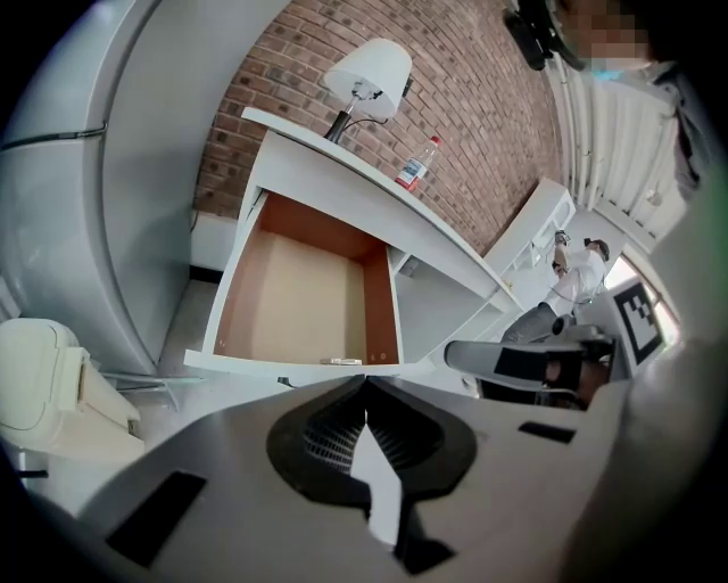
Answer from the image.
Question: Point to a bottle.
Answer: (x=415, y=167)

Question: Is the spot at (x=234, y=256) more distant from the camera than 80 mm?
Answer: Yes

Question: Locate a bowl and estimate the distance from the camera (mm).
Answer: I don't see any bowl in this image.

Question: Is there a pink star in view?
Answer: No

